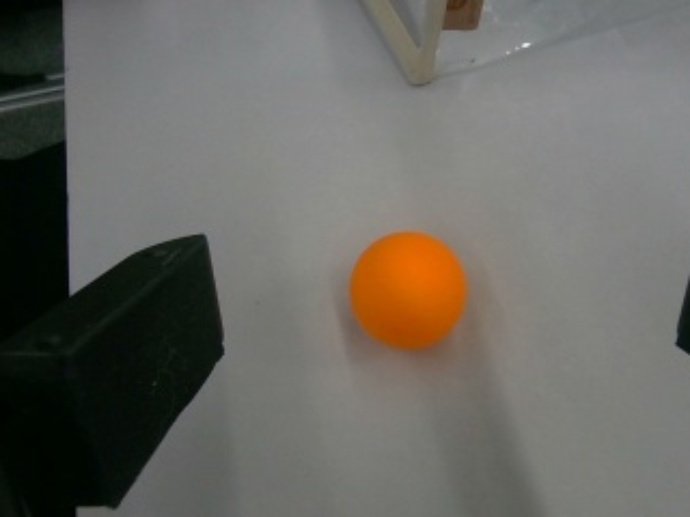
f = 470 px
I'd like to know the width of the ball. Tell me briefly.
39 millimeters wide.
